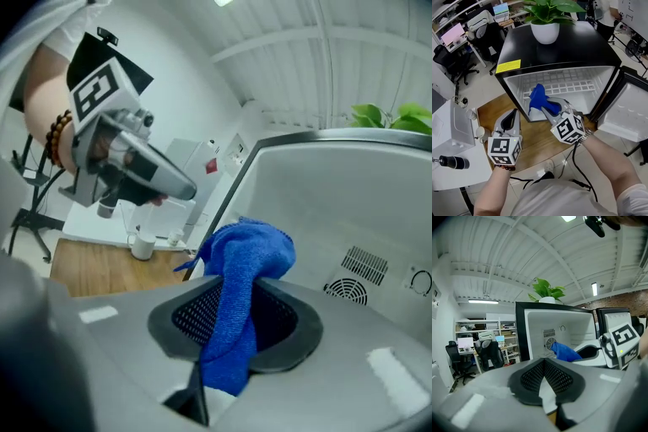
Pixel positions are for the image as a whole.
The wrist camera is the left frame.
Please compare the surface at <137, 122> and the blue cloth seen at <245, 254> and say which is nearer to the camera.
The blue cloth seen at <245, 254> sits closer.
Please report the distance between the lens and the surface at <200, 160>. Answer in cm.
123.8 cm or so.
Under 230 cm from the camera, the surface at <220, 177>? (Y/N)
Y
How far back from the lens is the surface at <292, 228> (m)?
The depth is 0.266 m.
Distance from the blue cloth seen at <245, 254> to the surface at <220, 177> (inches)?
About 59.7 in.
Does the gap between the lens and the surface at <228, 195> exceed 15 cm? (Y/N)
Y
